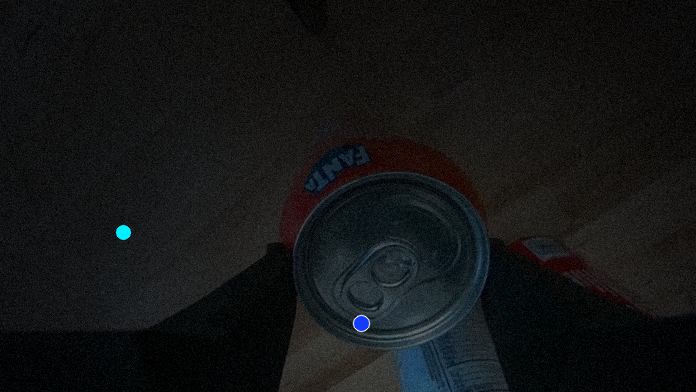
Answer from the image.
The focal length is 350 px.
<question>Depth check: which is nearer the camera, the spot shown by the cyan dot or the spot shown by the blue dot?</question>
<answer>spot shown by the blue dot</answer>
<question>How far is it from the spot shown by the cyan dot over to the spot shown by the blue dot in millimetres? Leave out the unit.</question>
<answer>201</answer>
